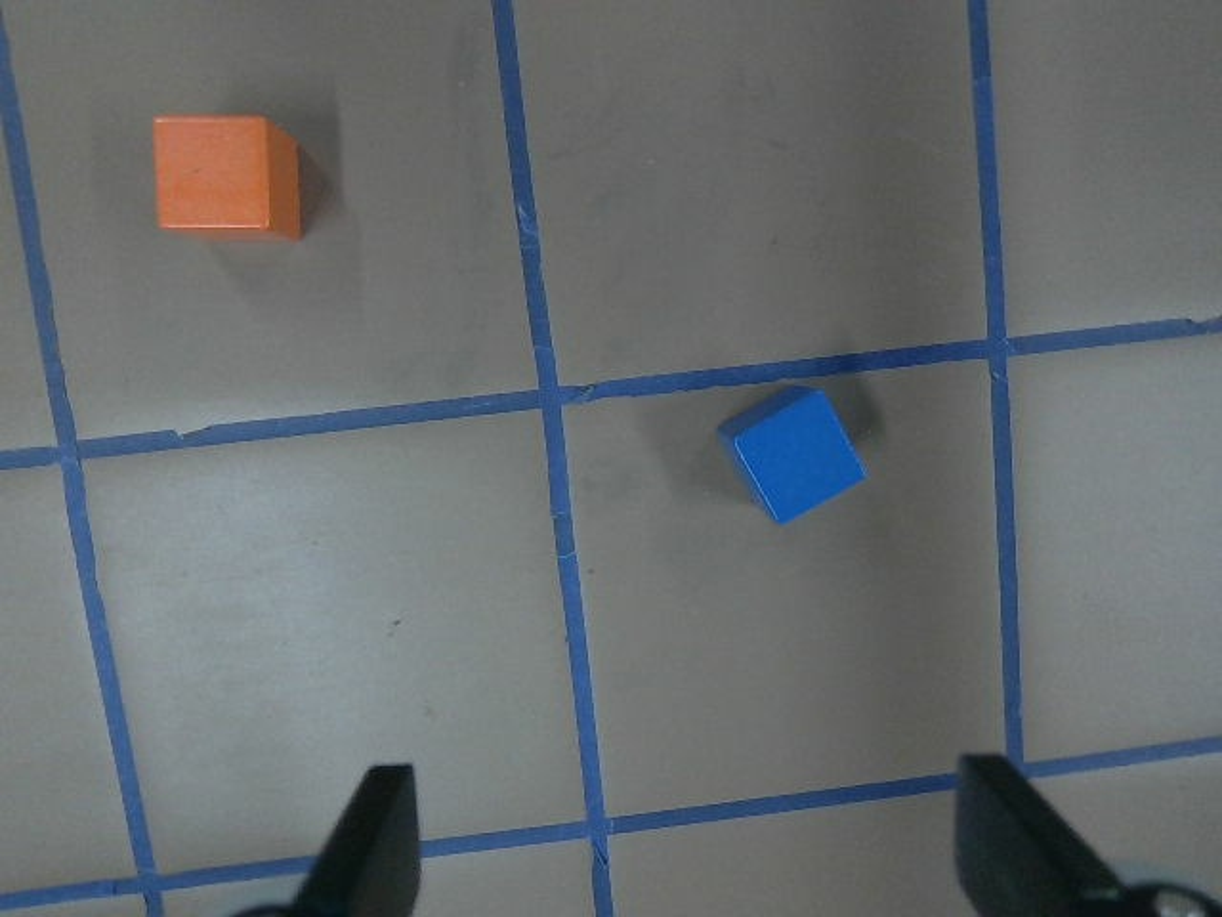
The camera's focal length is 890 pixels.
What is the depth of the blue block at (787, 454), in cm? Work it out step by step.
Physical size ≈ 5.1 cm
Edge pixels: (745, 478), (840, 425)
Size in the image = √((840 − 745)² + (478 − 425)²) = 109 px
Depth = focal length × physical size / size in the image = 890 × 5.1 / 109 = 41.6 cm
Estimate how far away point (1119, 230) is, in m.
0.465
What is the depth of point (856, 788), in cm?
49.5
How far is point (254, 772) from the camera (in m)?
0.473
